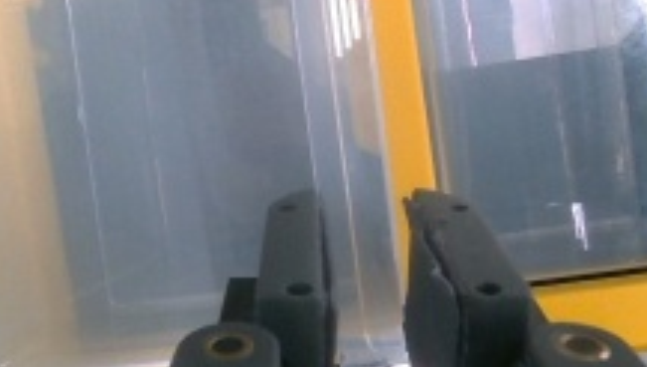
- depth check: point (120, 150) beyond point (401, 34)?
1. No
2. Yes
- 1
- Estimate the real-world distance between point (401, 34) and point (272, 299).
1. 53 mm
2. 88 mm
3. 144 mm
- 2
- Let me know the depth of point (645, 207).
1. 335 mm
2. 160 mm
- 2
